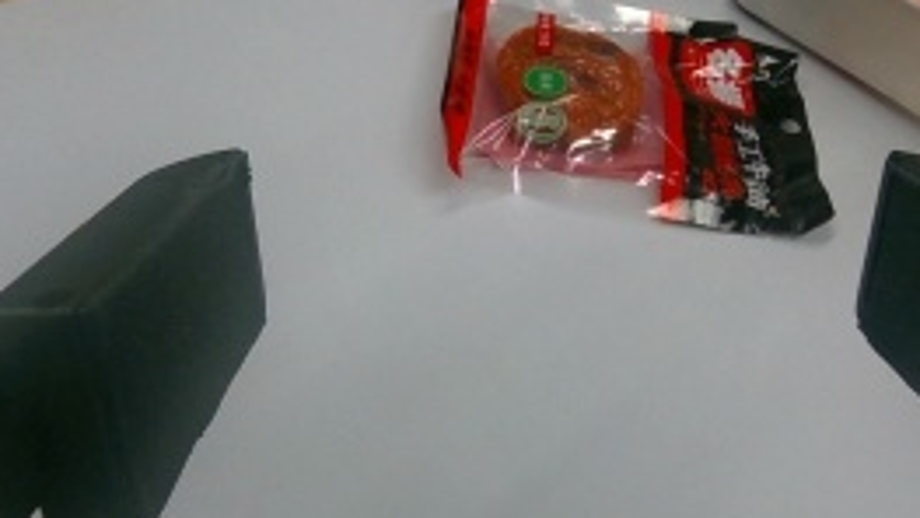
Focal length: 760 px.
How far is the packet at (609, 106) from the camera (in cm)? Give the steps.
True size ≈ 15.3 cm
Edges: (445, 77), (814, 142)
Size in the image = √((814 − 445)² + (142 − 77)²) = 375 px
Distance from the camera = focal length × true size / size in the image = 760 × 15.3 / 375 = 31.0 cm
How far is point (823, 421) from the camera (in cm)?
23.5
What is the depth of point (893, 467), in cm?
22.8
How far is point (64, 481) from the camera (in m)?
0.068
